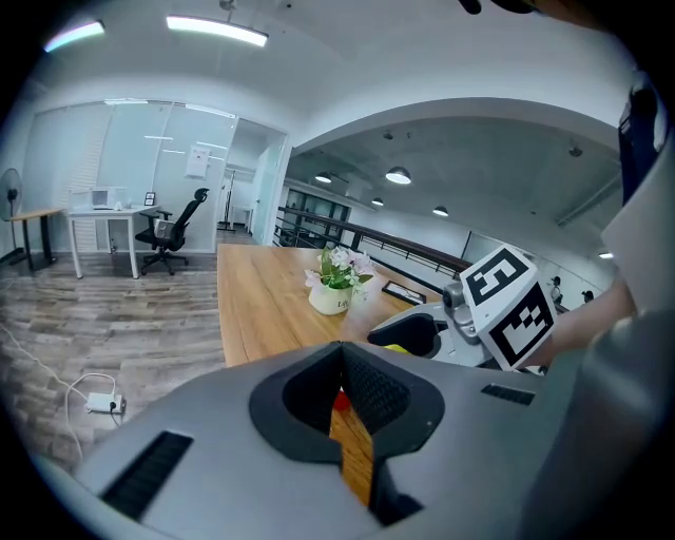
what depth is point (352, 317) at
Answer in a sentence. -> It's 0.45 meters away.
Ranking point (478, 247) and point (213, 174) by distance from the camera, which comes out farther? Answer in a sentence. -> I think point (478, 247).
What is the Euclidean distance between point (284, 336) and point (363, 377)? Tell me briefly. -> ~0.28 meters
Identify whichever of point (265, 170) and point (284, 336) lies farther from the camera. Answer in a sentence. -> Point (265, 170) lies farther out.
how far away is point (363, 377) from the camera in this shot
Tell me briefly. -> Approximately 0.08 meters.
